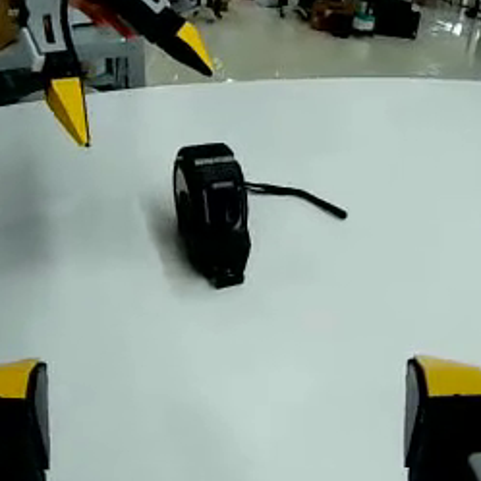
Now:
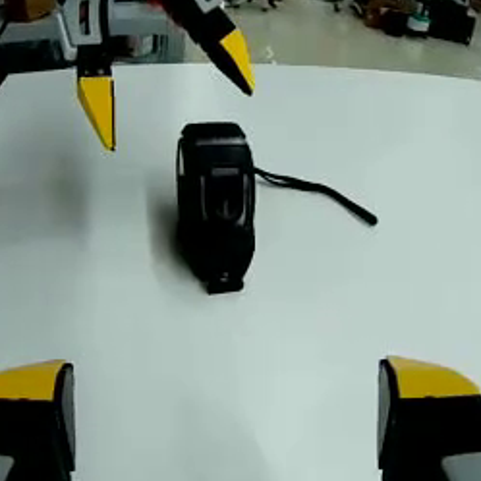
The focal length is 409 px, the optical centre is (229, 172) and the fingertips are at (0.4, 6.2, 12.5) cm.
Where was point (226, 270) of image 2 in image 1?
[229, 267]
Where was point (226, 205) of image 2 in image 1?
[228, 213]
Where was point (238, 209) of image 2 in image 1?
[236, 215]
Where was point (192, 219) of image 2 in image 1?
[194, 228]
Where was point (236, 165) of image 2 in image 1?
[230, 179]
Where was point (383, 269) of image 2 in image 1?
[357, 255]
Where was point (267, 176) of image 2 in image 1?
[249, 186]
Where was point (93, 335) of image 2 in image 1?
[108, 342]
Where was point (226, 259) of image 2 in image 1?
[228, 258]
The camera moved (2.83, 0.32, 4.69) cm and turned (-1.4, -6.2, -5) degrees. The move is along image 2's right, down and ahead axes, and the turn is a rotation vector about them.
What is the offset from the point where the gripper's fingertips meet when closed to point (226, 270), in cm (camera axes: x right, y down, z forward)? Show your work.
Match in image 1: (229, 267)
Lens distortion: small
Without the rotation = (229, 267) rotated by (1.4, 6.2, 5) degrees = (265, 259)
Parallax in x = 265 - 226 = 39 px
Pixels from centre = 265 - 229 = 36 px
Depth = (focal length · move right - pixels from centre · move ahead) / parallax = (409 · 2.83 - 36 · 4.69) / 39 = (1157.47 - 168.84) / 39 = 988.63 / 39 = 25.3 cm
Right of the camera ≈ -0.2 cm
Down from the camera ≈ 6.3 cm
From the fingertips = (right, down, depth) - fingertips = (-0.2, 6.3, 25.3) - (0.4, 6.2, 12.5) = (-0.6, 0.1, 12.8) cm
Between the fingers? no
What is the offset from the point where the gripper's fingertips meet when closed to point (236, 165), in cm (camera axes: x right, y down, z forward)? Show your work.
Match in image 1: (230, 179)
Lens distortion: small
Without the rotation = (230, 179) rotated by (1.4, 6.2, 5) degrees = (274, 171)
Parallax in x = 274 - 236 = 38 px
Pixels from centre = 274 - 229 = 45 px
Depth = (focal length · move right - pixels from centre · move ahead) / parallax = (409 · 2.83 - 45 · 4.69) / 38 = (1157.47 - 211.05) / 38 = 946.42 / 38 = 24.9 cm
Right of the camera = (x - centre x) · depth / focal length = (236 - 229) · 24.9 / 409 = 0.4 cm
Down from the camera = (y - centre y) · depth / focal length = (165 - 172) · 24.9 / 409 = -0.4 cm
From the fingertips = (right, down, depth) - fingertips = (0.4, -0.4, 24.9) - (0.4, 6.2, 12.5) = (0.0, -6.6, 12.4) cm
Between the fingers? no
